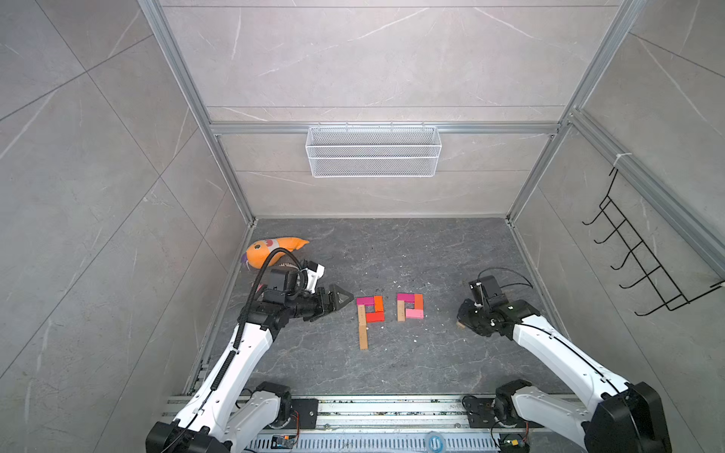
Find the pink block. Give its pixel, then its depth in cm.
(410, 313), 92.8 cm
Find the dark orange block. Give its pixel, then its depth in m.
(418, 300), 0.965 m
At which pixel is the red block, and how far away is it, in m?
(377, 315), 0.934 m
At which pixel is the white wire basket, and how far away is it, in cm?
(357, 157), 95.2 cm
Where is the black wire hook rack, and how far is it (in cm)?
(620, 224), 73.7 cm
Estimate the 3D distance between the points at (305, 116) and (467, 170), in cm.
64.0
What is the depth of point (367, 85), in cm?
84.2
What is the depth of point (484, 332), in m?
0.752
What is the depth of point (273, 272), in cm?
60.0
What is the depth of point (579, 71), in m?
0.821
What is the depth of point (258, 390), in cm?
65.2
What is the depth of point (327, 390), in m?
0.793
